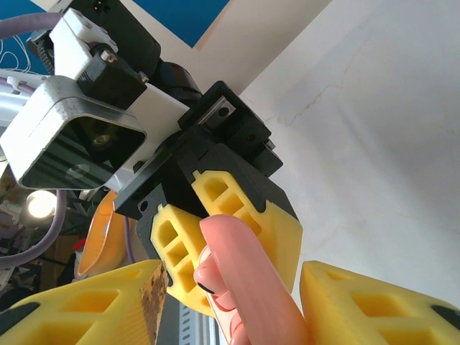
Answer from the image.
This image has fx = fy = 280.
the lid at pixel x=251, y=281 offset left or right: Right: 5 millimeters.
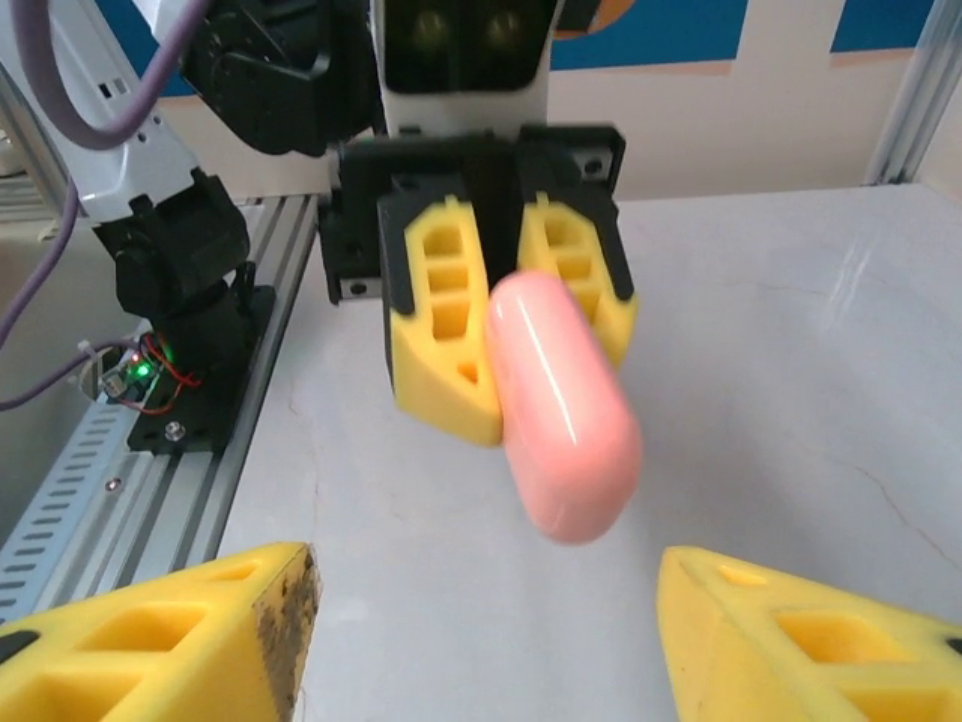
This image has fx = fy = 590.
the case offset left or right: Right: 15 millimeters.
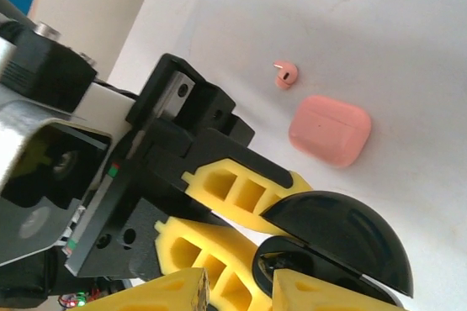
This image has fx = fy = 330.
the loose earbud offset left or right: Right: 40 millimeters.
